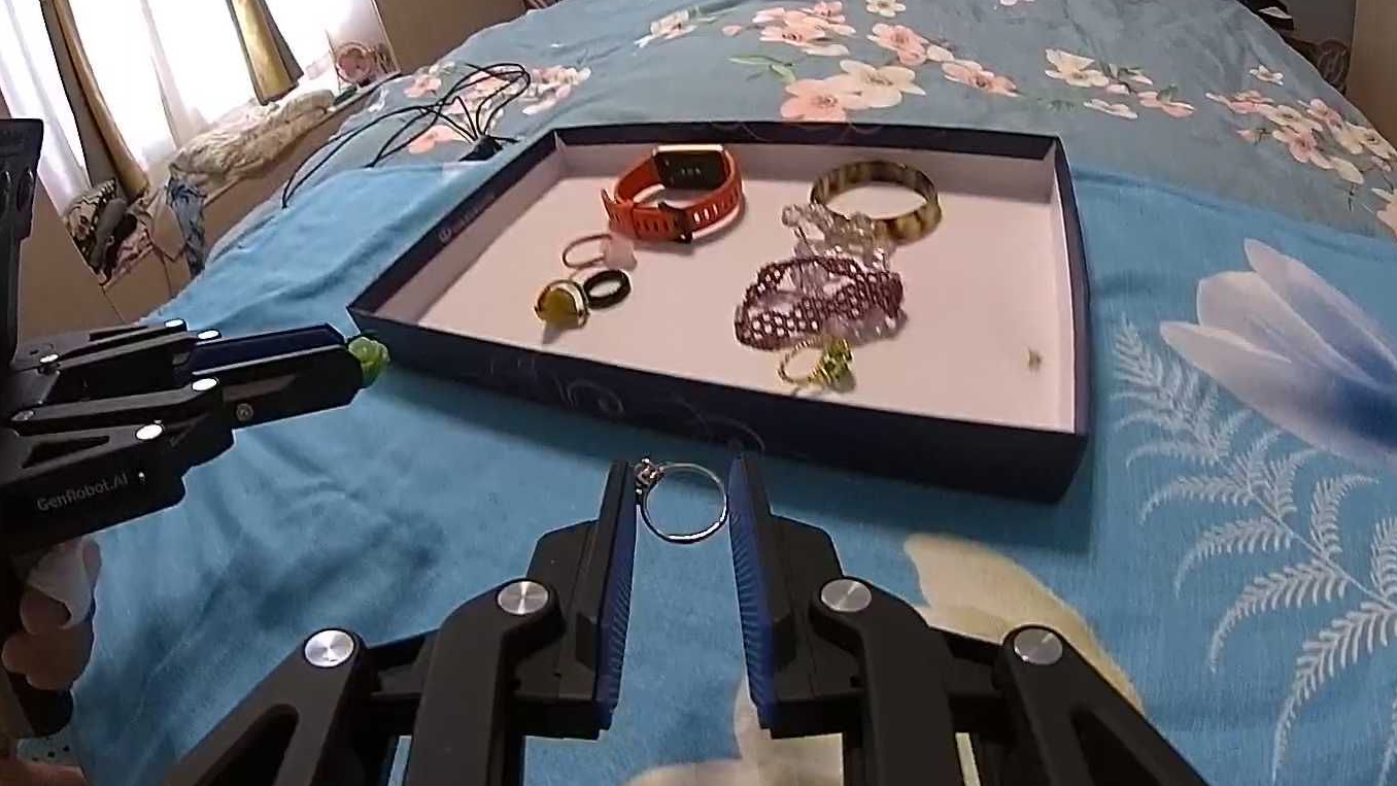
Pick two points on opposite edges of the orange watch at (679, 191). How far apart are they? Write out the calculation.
True size ≈ 7.0 cm
Edges: (620, 231), (732, 156)
Apparent size = √((732 - 620)² + (231 - 156)²) = 135 px
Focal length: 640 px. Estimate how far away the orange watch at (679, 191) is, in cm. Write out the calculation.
Distance from the camera = focal length · true size / apparent size = 640 · 7.0 / 135 = 33.2 cm
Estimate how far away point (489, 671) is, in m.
0.062
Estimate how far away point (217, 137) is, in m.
1.762
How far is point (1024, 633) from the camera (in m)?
0.063
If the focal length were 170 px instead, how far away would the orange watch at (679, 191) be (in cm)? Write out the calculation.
Distance from the camera = focal length · true size / apparent size = 170 · 7.0 / 135 = 8.8 cm
